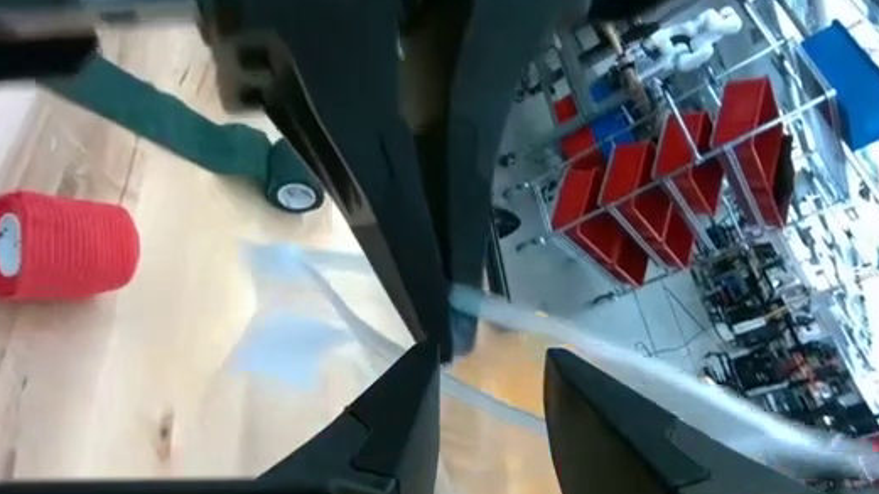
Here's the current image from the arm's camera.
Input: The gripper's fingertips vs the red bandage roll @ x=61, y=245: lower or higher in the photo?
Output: lower
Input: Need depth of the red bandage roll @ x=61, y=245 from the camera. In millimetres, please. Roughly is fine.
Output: 255 millimetres
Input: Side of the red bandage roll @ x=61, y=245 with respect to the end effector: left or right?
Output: left
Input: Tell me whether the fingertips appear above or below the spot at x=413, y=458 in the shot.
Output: above
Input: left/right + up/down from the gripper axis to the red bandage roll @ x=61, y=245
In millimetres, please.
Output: 192 millimetres left; 22 millimetres down
